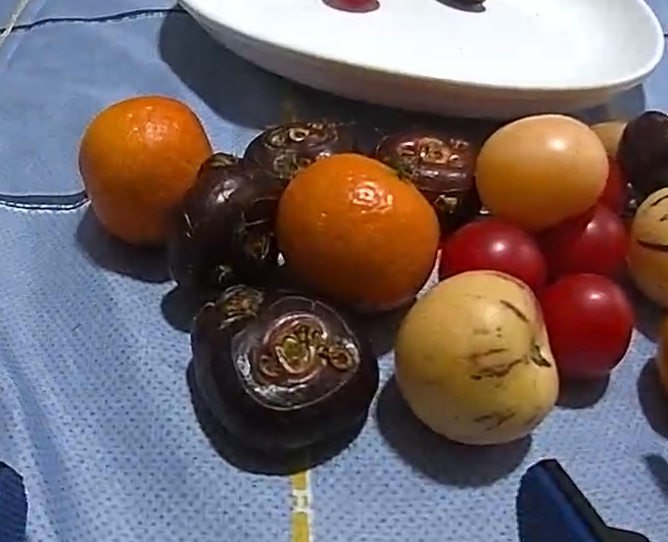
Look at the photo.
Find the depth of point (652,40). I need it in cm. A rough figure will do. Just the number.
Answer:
27
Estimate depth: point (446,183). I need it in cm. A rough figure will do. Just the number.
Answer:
20
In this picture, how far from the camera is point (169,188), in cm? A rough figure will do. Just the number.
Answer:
17
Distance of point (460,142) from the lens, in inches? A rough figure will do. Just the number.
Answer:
8
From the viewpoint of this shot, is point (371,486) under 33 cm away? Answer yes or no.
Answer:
Yes.
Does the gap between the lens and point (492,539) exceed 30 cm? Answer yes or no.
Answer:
No.
